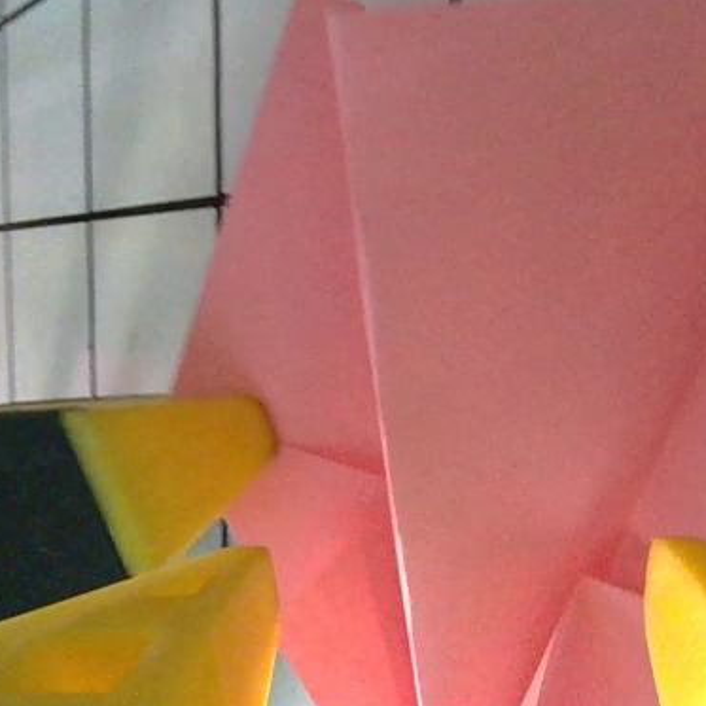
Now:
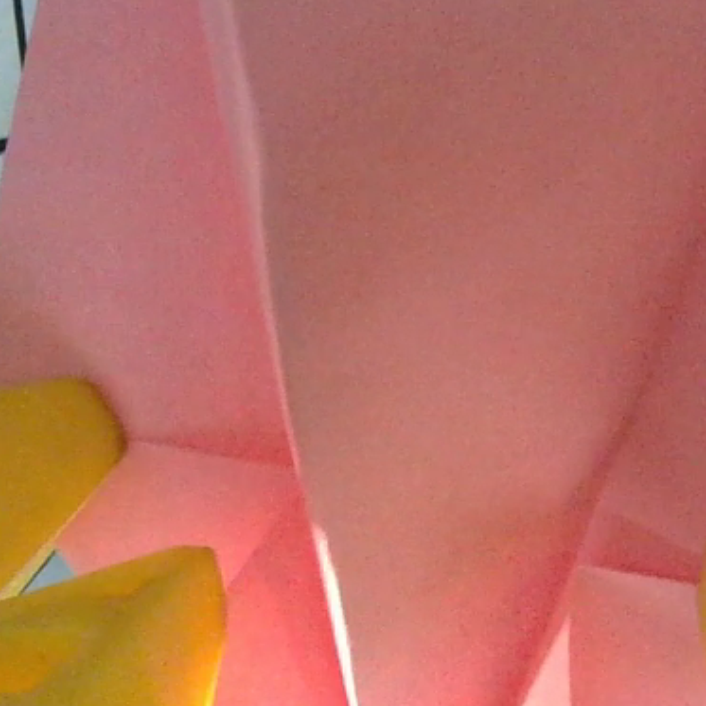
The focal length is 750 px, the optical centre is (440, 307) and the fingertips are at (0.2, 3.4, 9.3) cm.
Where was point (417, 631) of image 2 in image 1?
[464, 616]
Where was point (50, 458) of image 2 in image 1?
[225, 454]
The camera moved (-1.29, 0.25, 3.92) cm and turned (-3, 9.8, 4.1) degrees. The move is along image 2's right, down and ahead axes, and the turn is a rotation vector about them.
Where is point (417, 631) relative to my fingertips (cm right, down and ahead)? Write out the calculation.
Match in image 1: (464, 616)
Lens distortion: small
With the camera's turn undone = (464, 616) rotated by (3, -9.8, -4.1) degrees = (356, 575)
Parallax in x = 356 - 417 = -61 px
Pixels from centre = 356 - 440 = -84 px
Depth = (focal length · move right - pixels from centre · move ahead) / parallax = (750 · (-1.29) - (-84) · 3.92) / (-61) = (-967.5 - (-329.28)) / (-61) = -638.22 / (-61) = 10.5 cm
Right of the camera = (x - centre x) · depth / focal length = (417 - 440) · 10.5 / 750 = -0.3 cm
Down from the camera = (y - centre y) · depth / focal length = (631 - 307) · 10.5 / 750 = 4.5 cm
From the fingertips = (right, down, depth) - fingertips = (-0.3, 4.5, 10.5) - (0.2, 3.4, 9.3) = (-0.5, 1.1, 1.2) cm
Between the fingers? maybe
